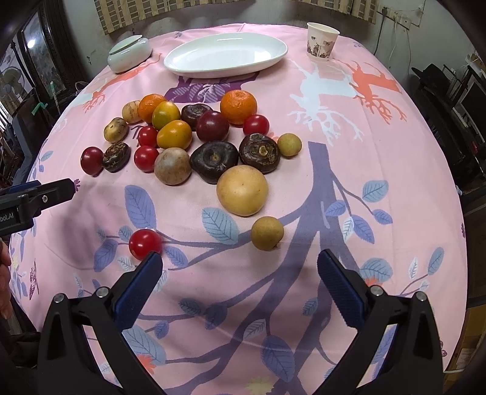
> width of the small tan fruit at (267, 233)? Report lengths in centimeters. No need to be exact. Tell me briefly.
The physical width of the small tan fruit at (267, 233) comes out to 3 cm.
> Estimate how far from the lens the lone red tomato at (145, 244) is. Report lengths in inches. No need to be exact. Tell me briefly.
In this image, the depth of the lone red tomato at (145, 244) is roughly 6 in.
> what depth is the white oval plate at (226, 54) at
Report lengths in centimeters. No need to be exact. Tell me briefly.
The camera sees the white oval plate at (226, 54) at a depth of 32 cm.
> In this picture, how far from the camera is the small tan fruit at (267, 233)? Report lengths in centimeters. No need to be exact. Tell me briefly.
The small tan fruit at (267, 233) sits 15 cm from the camera.
